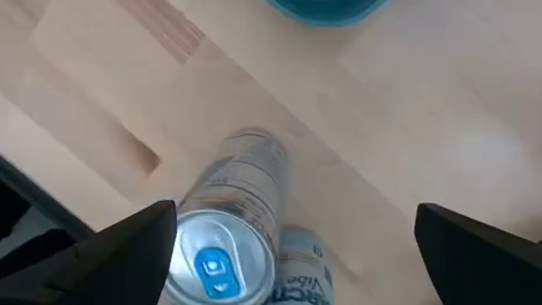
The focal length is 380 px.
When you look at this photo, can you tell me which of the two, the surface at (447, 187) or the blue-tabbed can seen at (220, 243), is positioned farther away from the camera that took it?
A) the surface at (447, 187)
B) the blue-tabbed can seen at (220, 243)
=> A
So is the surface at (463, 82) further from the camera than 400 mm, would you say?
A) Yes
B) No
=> B
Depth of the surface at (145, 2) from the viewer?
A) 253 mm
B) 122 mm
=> A
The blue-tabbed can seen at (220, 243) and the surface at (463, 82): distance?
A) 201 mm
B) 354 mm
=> A
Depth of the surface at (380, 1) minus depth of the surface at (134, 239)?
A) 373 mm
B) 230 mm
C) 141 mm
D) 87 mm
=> D
